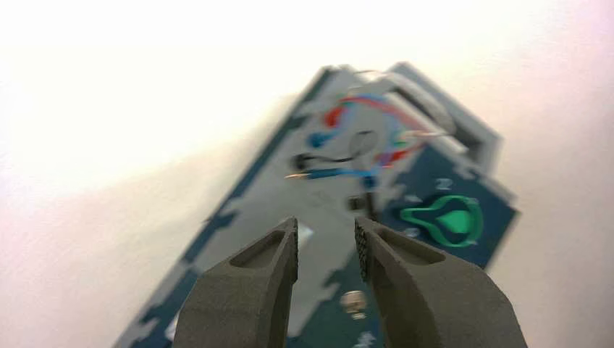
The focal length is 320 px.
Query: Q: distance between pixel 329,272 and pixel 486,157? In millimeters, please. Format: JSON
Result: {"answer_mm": 181}
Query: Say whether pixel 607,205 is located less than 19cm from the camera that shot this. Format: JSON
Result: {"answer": false}
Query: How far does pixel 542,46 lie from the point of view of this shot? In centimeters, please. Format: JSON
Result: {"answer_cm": 41.0}
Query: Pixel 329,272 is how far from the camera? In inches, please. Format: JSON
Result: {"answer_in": 10.4}
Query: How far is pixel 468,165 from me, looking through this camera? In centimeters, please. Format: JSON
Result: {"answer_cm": 28.9}
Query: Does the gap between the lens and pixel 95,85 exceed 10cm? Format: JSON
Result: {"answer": true}
